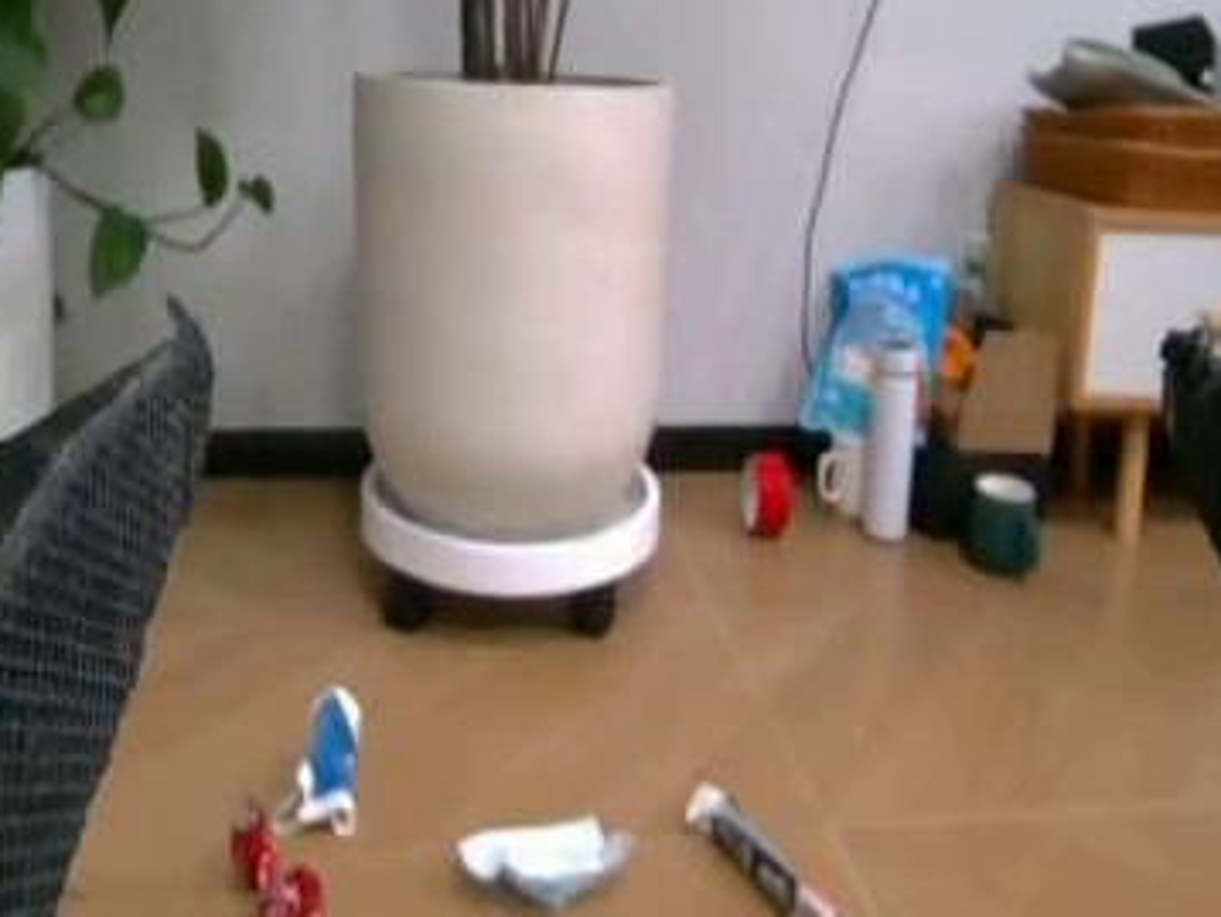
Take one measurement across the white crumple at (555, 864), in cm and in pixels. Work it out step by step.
Real span ≈ 14.1 cm
Opposite edges: (464, 876), (626, 855)
Span in pixels = √((626 − 464)² + (876 − 855)²) = 163 px
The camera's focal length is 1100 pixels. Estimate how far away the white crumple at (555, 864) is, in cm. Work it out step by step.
Depth = focal length × real span ÷ span in pixels = 1100 × 14.1 ÷ 163 = 95.2 cm
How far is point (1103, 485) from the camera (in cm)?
187.2
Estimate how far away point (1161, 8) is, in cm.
186.1
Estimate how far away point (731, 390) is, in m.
1.855
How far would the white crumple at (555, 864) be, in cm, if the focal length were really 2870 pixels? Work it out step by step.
Depth = focal length × real span ÷ span in pixels = 2870 × 14.1 ÷ 163 = 248.3 cm
